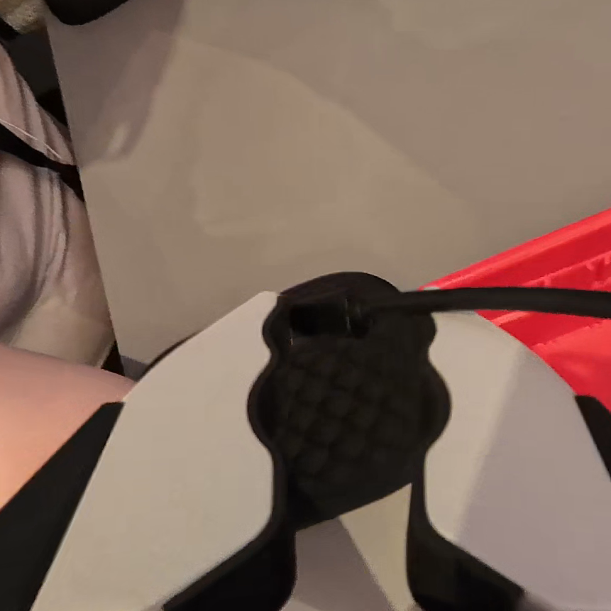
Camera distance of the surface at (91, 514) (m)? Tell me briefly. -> Around 0.077 m.
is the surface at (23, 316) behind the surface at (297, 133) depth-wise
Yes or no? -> Yes
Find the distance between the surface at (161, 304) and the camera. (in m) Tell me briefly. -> 0.385 m, roughly.
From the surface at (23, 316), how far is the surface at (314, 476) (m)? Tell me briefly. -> Looks like 0.274 m.
